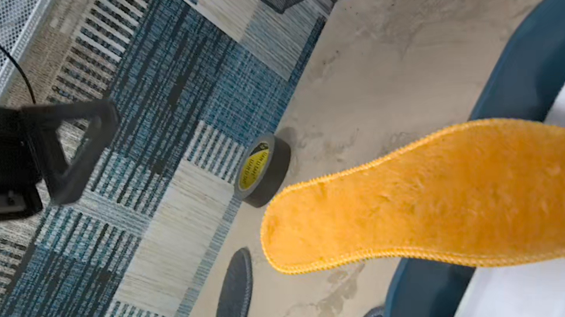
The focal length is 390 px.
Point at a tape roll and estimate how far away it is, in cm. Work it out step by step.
Position in the image: (263, 170)
Edge pixels: (248, 204), (279, 137)
Apparent size = sqrt((279 - 248)**2 + (204 - 137)**2) = 74 px
Physical size ~ 10.1 cm
Depth = focal length * physical size / apparent size = 390 * 10.1 / 74 = 53.2 cm
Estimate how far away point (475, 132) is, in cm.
21.4
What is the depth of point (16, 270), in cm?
59.9
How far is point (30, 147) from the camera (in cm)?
25.2
